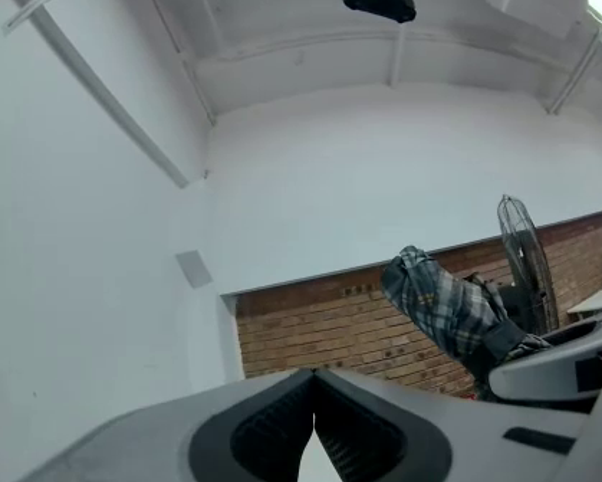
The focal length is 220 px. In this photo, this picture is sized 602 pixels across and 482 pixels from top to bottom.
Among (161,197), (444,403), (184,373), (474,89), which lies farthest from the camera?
(474,89)

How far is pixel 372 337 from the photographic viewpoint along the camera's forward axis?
3.784ft

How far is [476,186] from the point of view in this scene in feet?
4.226

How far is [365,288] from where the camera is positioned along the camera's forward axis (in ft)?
4.195

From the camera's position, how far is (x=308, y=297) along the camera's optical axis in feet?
4.302

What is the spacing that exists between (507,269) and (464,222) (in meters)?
0.519

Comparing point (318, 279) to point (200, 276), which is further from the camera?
point (318, 279)

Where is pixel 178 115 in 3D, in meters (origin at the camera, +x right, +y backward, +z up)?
(-0.836, -1.302, 0.873)

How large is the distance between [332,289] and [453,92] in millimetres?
2394

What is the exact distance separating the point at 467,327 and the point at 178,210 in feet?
4.805

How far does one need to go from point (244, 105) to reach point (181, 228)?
145.3cm

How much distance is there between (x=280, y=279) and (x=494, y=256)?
1.496 m

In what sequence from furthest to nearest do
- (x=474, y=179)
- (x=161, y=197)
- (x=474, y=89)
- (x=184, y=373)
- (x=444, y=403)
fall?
(x=474, y=89) → (x=474, y=179) → (x=161, y=197) → (x=184, y=373) → (x=444, y=403)

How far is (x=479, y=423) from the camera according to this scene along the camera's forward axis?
4.0 centimetres

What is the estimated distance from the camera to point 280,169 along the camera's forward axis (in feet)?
5.057

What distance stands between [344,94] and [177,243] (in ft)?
6.297

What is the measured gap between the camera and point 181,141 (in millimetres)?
1311

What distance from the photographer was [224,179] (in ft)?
5.197

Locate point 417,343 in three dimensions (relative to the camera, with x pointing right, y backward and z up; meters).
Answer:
(0.691, -1.094, -0.597)

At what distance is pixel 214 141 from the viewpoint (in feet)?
5.908

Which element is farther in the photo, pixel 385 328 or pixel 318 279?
pixel 318 279

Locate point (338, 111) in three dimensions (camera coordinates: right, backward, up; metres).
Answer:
(0.312, -1.746, 1.132)

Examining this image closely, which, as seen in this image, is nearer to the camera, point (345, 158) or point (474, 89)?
point (345, 158)
